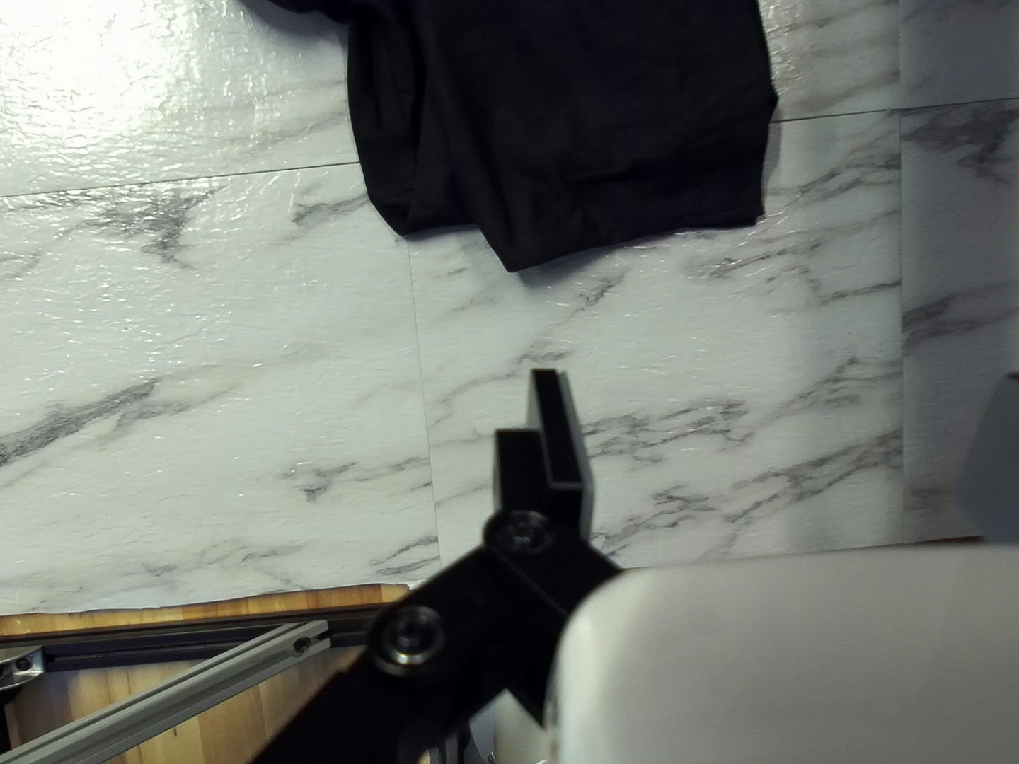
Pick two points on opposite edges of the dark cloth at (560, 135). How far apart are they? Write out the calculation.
Actual span ≈ 24.7 cm
Opposite edges: (354, 135), (766, 135)
Span in the image = 766 − 354 = 412 px
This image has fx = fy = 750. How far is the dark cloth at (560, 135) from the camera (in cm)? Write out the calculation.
Depth = focal length × actual span / span in the image = 750 × 24.7 / 412 = 45.0 cm
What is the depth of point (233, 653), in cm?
45.8
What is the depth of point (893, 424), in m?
0.482
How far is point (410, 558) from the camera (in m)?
0.494
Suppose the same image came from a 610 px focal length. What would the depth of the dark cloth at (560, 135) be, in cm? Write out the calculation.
Depth = focal length × actual span / span in the image = 610 × 24.7 / 412 = 36.6 cm
